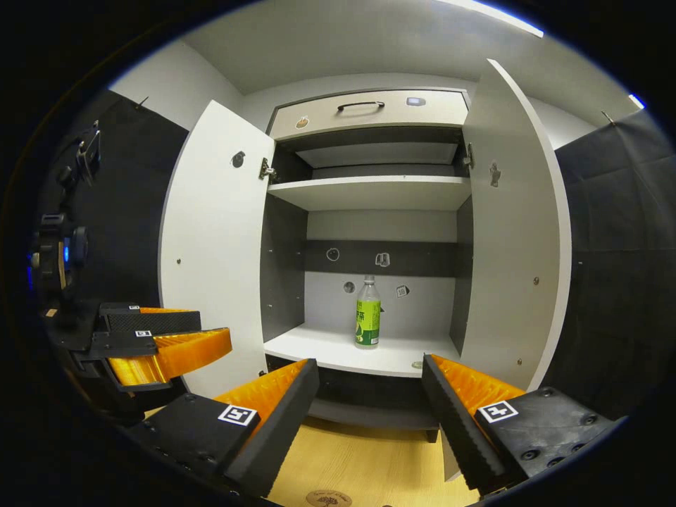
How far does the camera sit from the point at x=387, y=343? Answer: It's about 55.2 cm away.
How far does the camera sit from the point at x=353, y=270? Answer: It's about 69.2 cm away.
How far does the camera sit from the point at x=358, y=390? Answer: It's about 57.9 cm away.
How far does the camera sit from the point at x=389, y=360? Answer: It's about 45.0 cm away.
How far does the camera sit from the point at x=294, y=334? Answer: It's about 61.7 cm away.
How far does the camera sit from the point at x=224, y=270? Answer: It's about 40.6 cm away.
